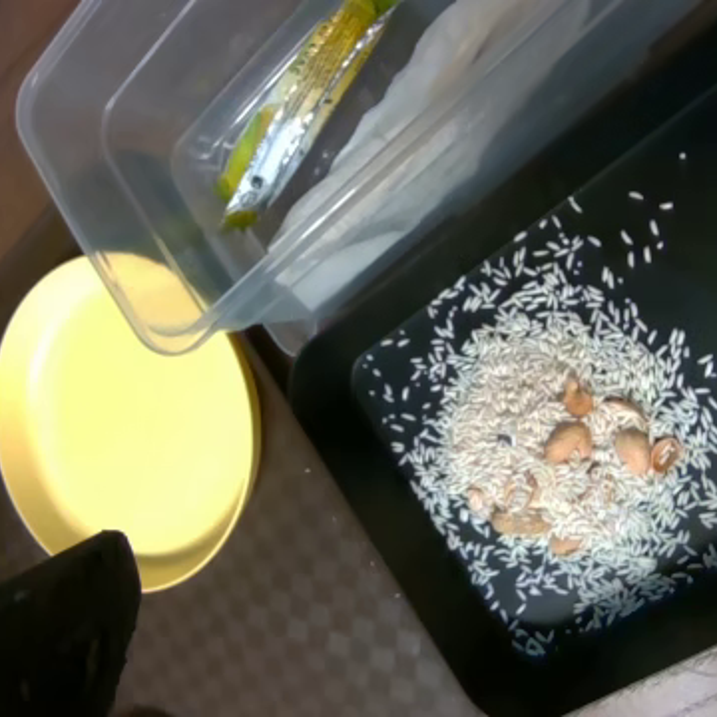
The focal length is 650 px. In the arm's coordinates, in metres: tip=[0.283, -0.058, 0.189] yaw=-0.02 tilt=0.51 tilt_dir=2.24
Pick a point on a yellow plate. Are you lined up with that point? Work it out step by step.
Yellow plate: pixel (122, 421)
Going straight down, the gripper lands at: (601, 419)
Error right in the picture ≈ -0.268 m
Error up in the picture ≈ -0.015 m
Picture right, in the arm's axes = (cos(yaw), sin(yaw)) = (cos(-0.02), sin(-0.02)) = (1.000, -0.020)
Picture up, in the arm's axes = (-sin(yaw), cos(yaw)) = (0.020, 1.000)
Move = error right · picture right + error up · picture up = -0.268 · (1.000, -0.020) + (-0.015) · (0.020, 1.000) = (-0.268, -0.010) m
Goal = tip + move = (0.283, -0.058) + (-0.268, -0.010) = (0.015, -0.068) m
Length of the move = √((-0.268)² + (-0.010)²) = 0.268 m
Lined up (within 0.02 m)? 0.268 ≥ 0.02, so no
